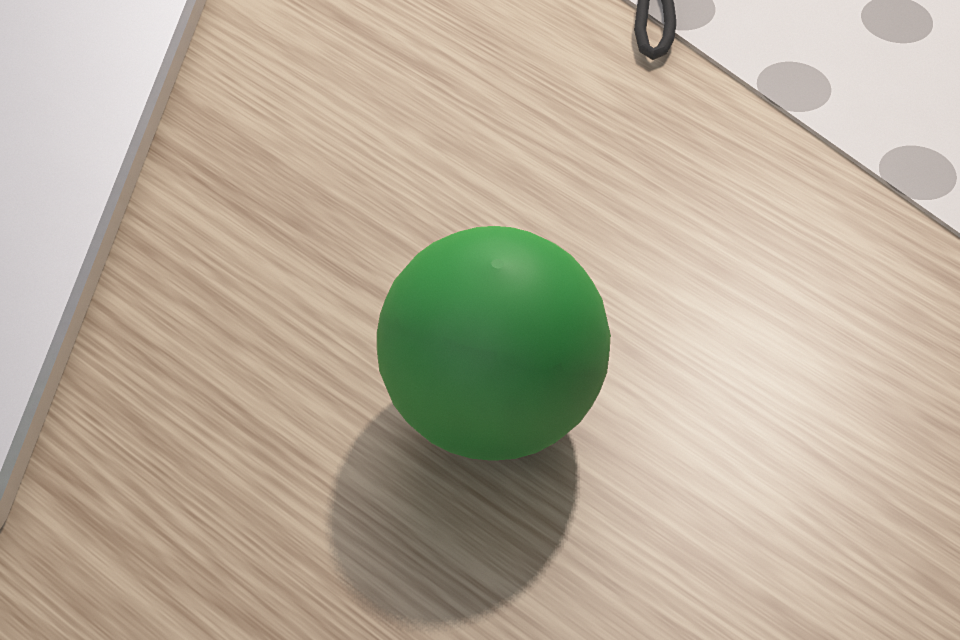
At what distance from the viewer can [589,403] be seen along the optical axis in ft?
1.509

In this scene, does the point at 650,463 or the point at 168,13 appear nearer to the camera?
the point at 650,463

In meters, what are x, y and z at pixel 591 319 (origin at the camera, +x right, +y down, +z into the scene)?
(0.026, 0.000, 0.453)

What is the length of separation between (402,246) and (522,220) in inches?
1.37

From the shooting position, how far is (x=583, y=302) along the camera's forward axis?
45.3 cm

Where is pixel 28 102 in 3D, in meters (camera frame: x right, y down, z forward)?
(-0.127, -0.061, 0.544)

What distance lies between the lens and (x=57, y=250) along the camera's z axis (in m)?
0.507

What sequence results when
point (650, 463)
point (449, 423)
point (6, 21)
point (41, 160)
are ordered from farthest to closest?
point (6, 21)
point (41, 160)
point (650, 463)
point (449, 423)

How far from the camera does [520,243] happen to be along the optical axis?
455mm

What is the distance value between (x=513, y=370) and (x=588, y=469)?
0.050m

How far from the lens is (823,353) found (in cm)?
50.7

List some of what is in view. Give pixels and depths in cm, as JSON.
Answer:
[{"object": "ball", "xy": [493, 343], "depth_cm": 44.1}]

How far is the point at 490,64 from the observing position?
0.578 meters

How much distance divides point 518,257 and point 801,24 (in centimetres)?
18.4

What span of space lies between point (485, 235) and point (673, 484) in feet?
0.260

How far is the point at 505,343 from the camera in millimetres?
441

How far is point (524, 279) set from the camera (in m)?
0.446

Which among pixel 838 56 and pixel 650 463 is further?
pixel 838 56
